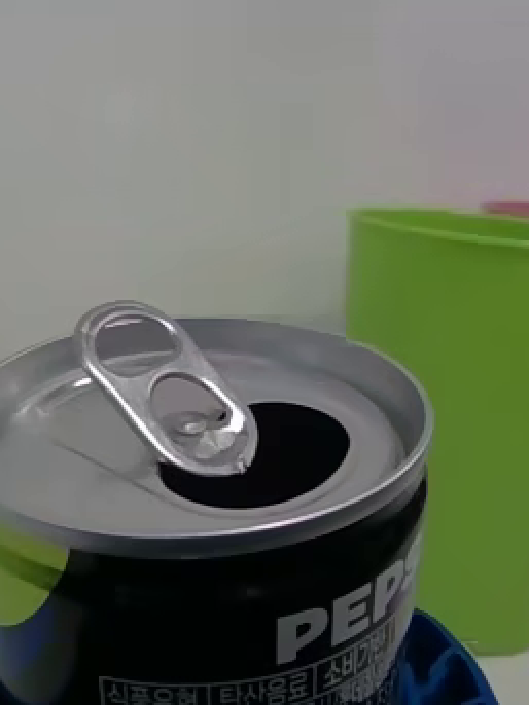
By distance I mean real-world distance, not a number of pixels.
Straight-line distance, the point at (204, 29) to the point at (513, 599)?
roughly 37.6 cm

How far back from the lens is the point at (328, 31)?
54.4 cm from the camera.

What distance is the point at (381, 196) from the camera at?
Roughly 61.0 cm from the viewpoint.

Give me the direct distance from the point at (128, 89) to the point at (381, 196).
Best guess: 21.9 cm.

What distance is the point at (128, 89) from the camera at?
Around 47.5 cm.

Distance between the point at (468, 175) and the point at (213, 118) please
~24.2 cm

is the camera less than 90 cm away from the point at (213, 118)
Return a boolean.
true

